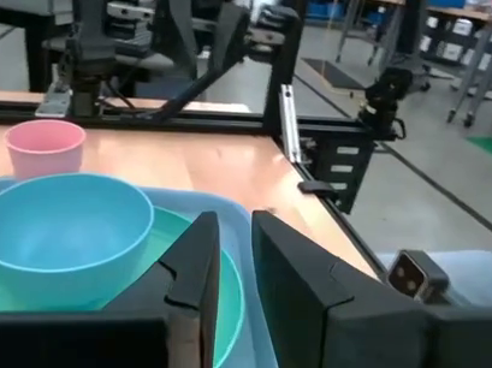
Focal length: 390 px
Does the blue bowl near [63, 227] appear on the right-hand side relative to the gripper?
No.

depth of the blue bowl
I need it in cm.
39.4 centimetres.

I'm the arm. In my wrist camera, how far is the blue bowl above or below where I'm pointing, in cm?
Down by 14.8 centimetres.

